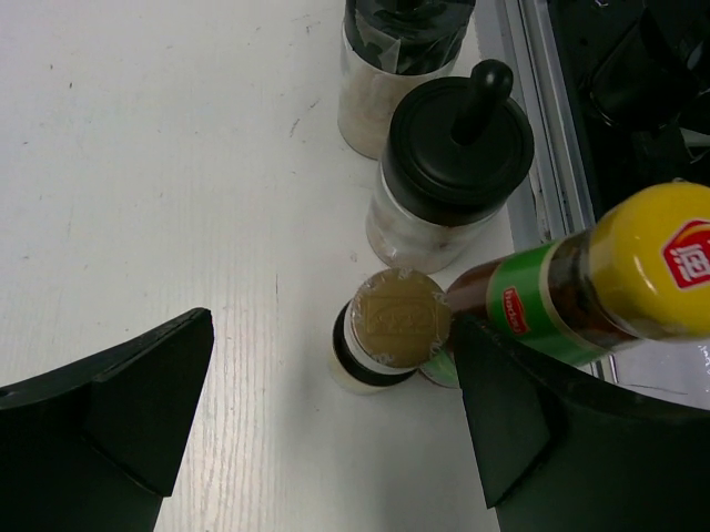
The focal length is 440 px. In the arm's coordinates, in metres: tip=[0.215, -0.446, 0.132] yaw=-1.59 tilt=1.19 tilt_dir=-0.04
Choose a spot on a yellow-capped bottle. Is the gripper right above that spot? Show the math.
Yellow-capped bottle: at (621, 277)
Spot straight below the gripper: (331, 325)
Error right in the image ≈ 0.060 m
Error up in the image ≈ -0.003 m
Image right, in the arm's axes = (cos(yaw), sin(yaw)) = (cos(-1.59), sin(-1.59)) = (-0.019, -1.000)
Image up, in the arm's axes = (-sin(yaw), cos(yaw)) = (1.000, -0.019)
Move = error right × image right + error up × image up = 0.060 × (-0.019, -1.000) + (-0.003) × (1.000, -0.019) = (-0.004, -0.060) m
New position = tip + move = (0.215, -0.446) + (-0.004, -0.060) = (0.211, -0.506) m
Distance to move = √((-0.004)² + (-0.060)²) = 0.060 m
Lined up (within 0.02 m)? 0.060 ≥ 0.02, so no
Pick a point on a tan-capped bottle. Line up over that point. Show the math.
Tan-capped bottle: at (399, 321)
Spot straight below the gripper: (331, 325)
Error right in the image ≈ 0.018 m
Error up in the image ≈ -0.007 m
Image right, in the arm's axes = (cos(yaw), sin(yaw)) = (cos(-1.59), sin(-1.59)) = (-0.019, -1.000)
Image up, in the arm's axes = (-sin(yaw), cos(yaw)) = (1.000, -0.019)
Move = error right × image right + error up × image up = 0.018 × (-0.019, -1.000) + (-0.007) × (1.000, -0.019) = (-0.007, -0.018) m
New position = tip + move = (0.215, -0.446) + (-0.007, -0.018) = (0.208, -0.464) m
Distance to move = √((-0.007)² + (-0.018)²) = 0.019 m
Lined up before moving (within 0.02 m)? 0.019 < 0.02, so yes
